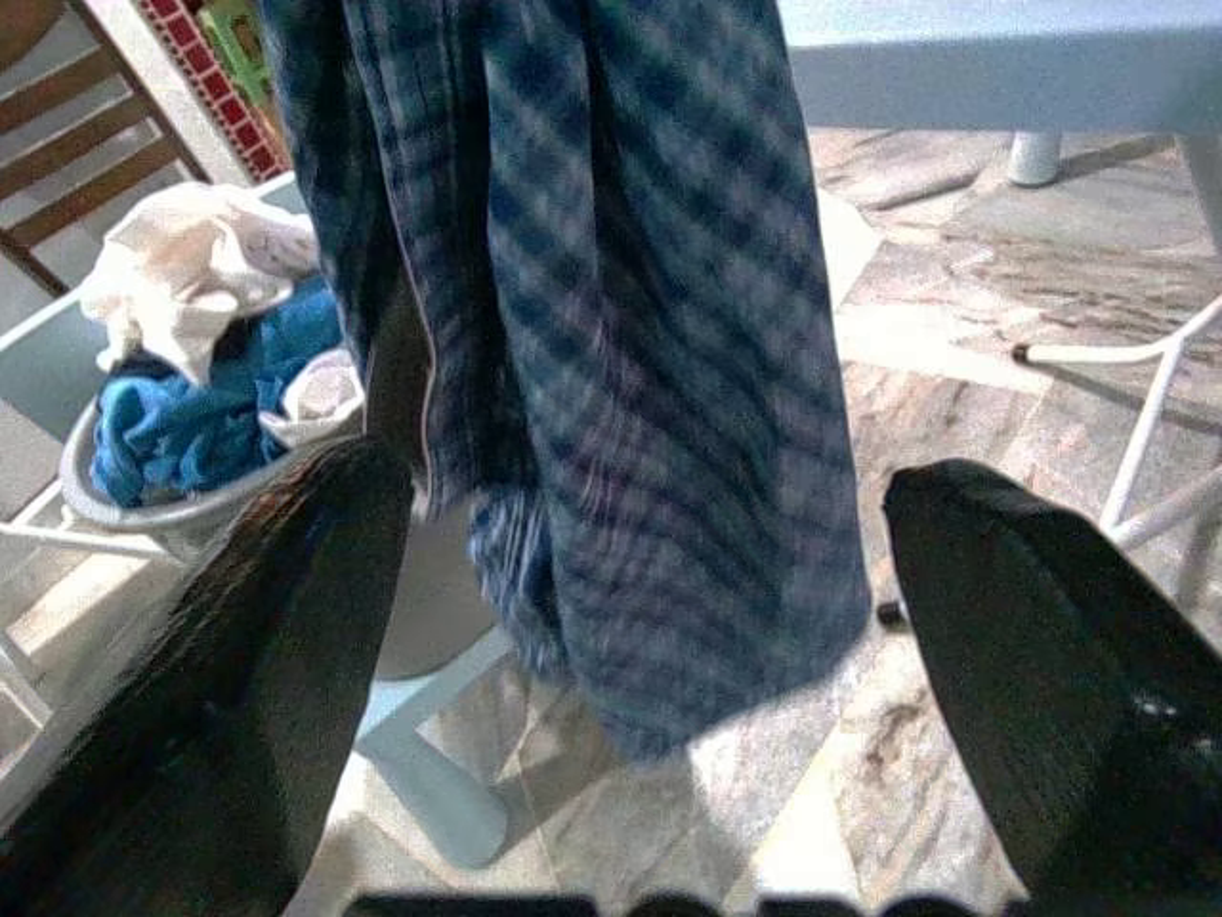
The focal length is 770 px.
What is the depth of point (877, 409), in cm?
111.2
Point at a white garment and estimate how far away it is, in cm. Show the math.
Location: (201, 256)
Edge pixels: (126, 215), (232, 319)
Span in pixels = √((232 - 126)² + (319 - 215)²) = 148 px
Physical span ≈ 10.6 cm
Depth = focal length × physical span / span in pixels = 770 × 10.6 / 148 = 55.1 cm
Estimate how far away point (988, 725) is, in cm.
8.0
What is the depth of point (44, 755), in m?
0.06
